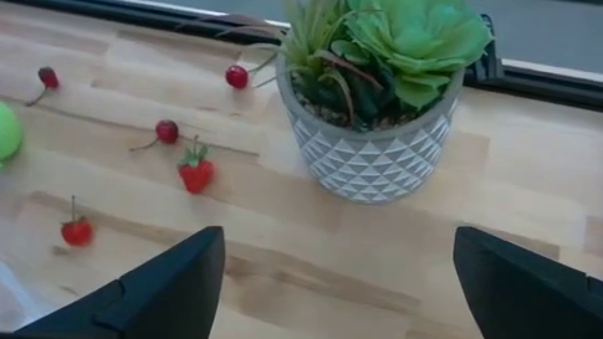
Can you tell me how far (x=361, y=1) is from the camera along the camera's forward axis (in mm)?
255

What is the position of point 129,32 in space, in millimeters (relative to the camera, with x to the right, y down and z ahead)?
(-211, -169, 506)

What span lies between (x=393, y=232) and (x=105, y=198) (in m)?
0.28

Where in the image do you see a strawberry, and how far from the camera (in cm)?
(197, 173), 37.9 cm

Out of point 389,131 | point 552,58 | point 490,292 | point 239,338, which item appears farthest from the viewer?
point 552,58

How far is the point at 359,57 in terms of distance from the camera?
0.801 ft

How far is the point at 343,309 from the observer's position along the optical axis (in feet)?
1.08

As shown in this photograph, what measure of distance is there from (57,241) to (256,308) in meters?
0.21

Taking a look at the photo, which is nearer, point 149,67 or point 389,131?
point 389,131

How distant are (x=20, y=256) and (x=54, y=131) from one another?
0.14m

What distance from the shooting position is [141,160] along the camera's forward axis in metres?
0.42

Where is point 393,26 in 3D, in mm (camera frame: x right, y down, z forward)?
(57, -89, 251)

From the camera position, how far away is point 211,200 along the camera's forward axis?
0.39 m

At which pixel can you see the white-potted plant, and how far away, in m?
(377, 77), 0.247 m

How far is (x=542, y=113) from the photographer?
377mm

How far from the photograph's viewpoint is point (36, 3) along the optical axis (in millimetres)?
548

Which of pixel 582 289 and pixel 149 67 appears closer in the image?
pixel 582 289

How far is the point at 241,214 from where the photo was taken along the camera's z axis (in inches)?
14.95

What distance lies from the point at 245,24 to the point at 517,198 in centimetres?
34.0
